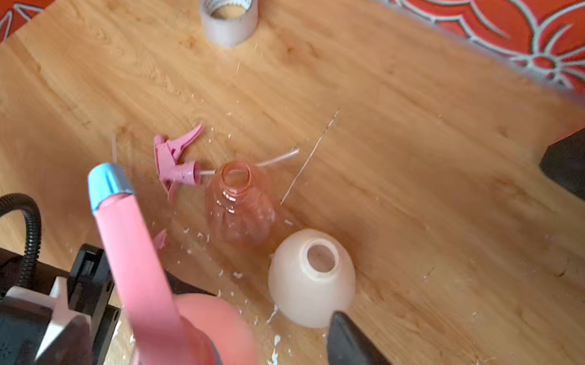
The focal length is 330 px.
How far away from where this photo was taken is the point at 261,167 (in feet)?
1.473

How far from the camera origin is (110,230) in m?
0.102

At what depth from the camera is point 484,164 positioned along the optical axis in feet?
1.564

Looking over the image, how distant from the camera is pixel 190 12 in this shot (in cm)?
53.2

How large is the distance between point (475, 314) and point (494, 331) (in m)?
0.020

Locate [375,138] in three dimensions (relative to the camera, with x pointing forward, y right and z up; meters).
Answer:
(0.477, 0.102, 0.057)

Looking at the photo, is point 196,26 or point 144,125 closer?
point 144,125

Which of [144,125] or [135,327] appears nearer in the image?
[135,327]

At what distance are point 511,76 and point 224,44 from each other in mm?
399

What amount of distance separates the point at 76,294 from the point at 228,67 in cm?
38.3

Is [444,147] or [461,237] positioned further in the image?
[444,147]

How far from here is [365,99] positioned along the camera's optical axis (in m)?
0.496

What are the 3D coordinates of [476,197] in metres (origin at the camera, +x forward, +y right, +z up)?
(0.462, 0.205, -0.011)

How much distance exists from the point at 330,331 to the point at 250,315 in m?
0.307

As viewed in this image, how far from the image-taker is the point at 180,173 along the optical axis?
0.414 metres

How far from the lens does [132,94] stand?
0.469m

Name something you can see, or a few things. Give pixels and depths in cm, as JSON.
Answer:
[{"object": "pink-and-blue nozzle", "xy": [141, 273], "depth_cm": 9.9}, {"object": "all-pink nozzle", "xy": [175, 162], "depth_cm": 42.2}, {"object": "cream bottle", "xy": [311, 277], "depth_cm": 27.5}]

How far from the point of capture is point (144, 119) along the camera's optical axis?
0.457 m
